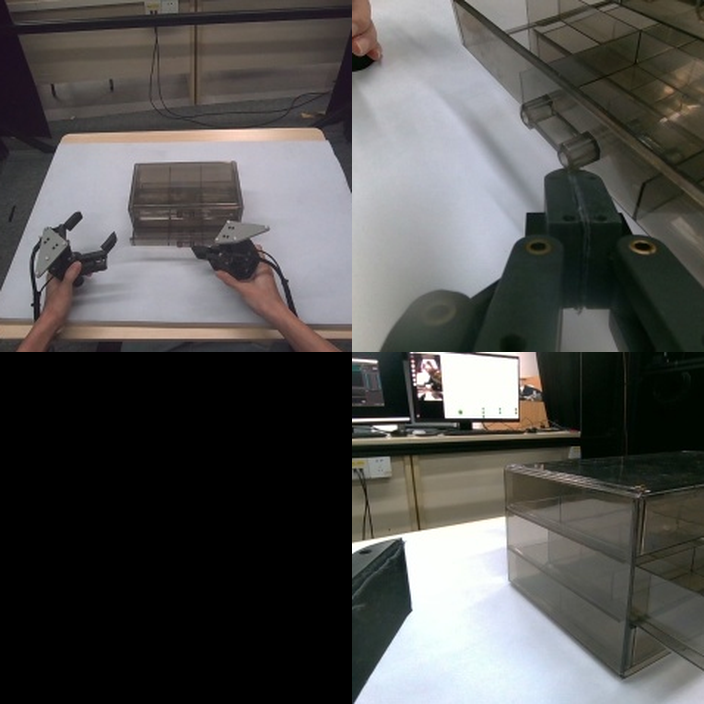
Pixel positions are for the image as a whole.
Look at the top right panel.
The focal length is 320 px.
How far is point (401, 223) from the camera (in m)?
0.156
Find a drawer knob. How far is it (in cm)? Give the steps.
Pixel: (578, 150)
Endpoints: (561, 161), (598, 142)
Size in pixels = √((598 − 561)² + (161 − 142)²) = 42 px
True size ≈ 1.3 cm
Depth = focal length × true size / size in pixels = 320 × 1.3 / 42 = 9.9 cm
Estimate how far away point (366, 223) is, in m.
0.158
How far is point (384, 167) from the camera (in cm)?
18.2
